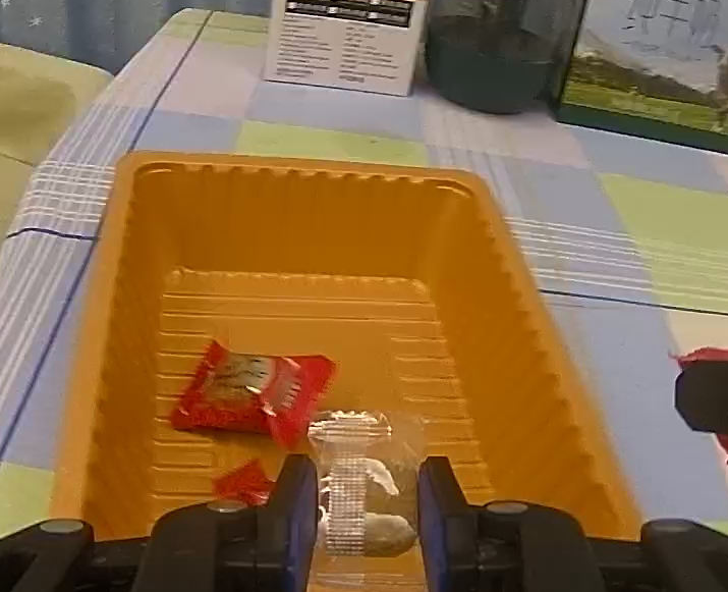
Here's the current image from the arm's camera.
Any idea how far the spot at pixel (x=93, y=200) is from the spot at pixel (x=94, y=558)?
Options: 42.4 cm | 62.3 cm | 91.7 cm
42.4 cm
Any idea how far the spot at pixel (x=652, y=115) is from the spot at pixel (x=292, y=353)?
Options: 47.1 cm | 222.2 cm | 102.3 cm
47.1 cm
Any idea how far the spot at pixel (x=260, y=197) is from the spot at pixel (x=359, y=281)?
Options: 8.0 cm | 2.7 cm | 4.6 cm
8.0 cm
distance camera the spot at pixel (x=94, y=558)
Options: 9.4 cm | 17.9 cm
9.4 cm
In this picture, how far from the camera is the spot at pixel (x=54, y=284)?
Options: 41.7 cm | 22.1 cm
41.7 cm
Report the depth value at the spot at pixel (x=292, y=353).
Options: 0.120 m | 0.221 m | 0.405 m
0.405 m
